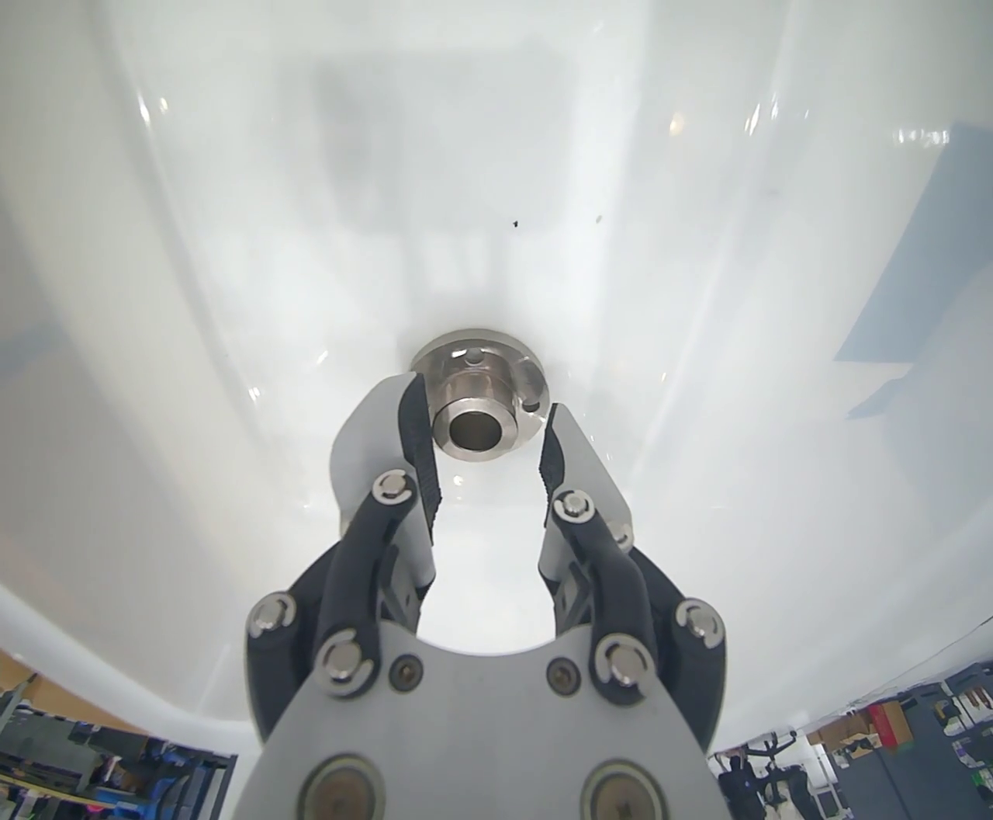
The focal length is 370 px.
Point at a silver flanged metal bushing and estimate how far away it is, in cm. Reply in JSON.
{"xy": [476, 395], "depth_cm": 12.3}
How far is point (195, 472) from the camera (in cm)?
17.5
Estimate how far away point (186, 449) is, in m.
0.165
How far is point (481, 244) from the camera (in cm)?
11.5
